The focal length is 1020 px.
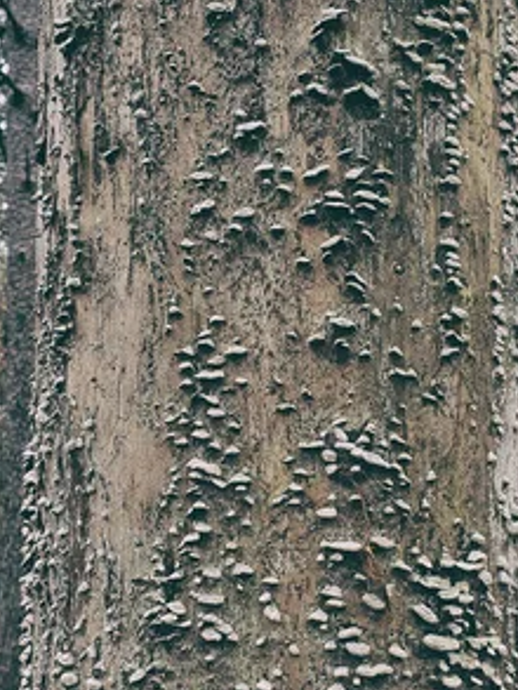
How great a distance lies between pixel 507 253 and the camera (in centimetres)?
121

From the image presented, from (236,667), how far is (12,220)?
513cm

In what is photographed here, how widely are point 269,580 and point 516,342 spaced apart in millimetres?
422

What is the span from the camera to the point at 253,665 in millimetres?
1031

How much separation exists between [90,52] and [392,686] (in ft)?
2.63

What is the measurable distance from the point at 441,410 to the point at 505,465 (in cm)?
12

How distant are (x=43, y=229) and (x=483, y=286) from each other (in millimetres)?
552

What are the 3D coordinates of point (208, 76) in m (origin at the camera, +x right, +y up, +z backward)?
(-0.05, 0.29, -1.15)

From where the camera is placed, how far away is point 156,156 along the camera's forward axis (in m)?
1.16

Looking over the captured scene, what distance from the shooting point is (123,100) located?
1200 millimetres

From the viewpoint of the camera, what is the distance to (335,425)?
1.07 meters

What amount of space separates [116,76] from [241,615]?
2.06 feet

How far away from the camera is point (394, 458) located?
1.08 meters

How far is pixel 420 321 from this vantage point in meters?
1.12

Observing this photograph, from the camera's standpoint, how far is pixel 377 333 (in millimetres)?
1098

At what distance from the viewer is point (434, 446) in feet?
3.62

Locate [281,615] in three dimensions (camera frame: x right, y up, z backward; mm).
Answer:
(23, -282, -1036)

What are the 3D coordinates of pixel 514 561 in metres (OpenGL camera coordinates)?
(0.30, -0.25, -1.16)
